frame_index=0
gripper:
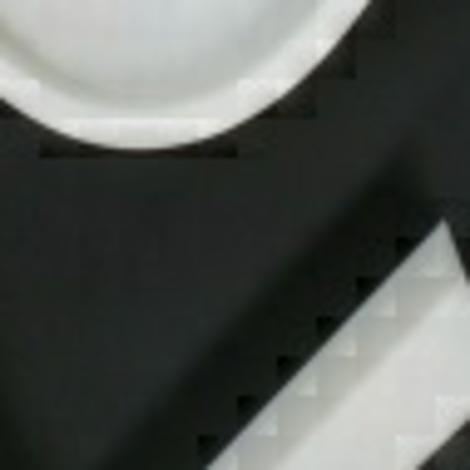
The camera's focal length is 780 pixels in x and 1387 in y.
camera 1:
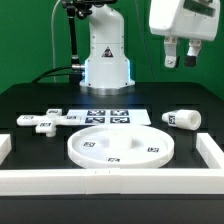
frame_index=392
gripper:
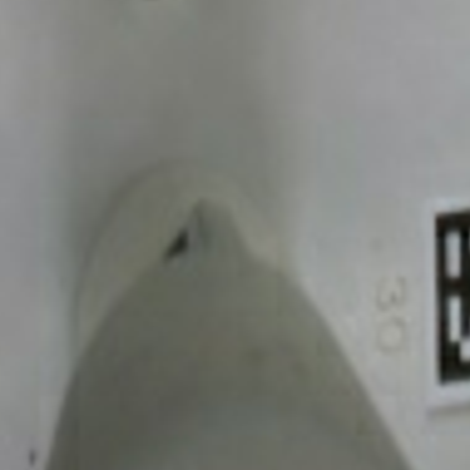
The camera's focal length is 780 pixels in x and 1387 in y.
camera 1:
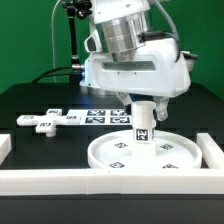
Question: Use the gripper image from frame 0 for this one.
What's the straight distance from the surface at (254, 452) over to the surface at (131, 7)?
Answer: Roughly 8.5cm.

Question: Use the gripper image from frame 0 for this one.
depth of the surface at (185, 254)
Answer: Roughly 24.7cm from the viewpoint.

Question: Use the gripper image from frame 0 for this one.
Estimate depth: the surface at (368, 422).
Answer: That's 22.0cm.

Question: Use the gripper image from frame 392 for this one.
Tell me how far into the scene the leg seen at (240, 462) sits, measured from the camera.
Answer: Roughly 7.0cm from the viewpoint.

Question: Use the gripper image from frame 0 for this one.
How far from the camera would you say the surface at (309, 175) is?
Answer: 24.0cm from the camera.

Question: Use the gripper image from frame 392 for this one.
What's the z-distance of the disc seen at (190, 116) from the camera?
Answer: Roughly 15.2cm.

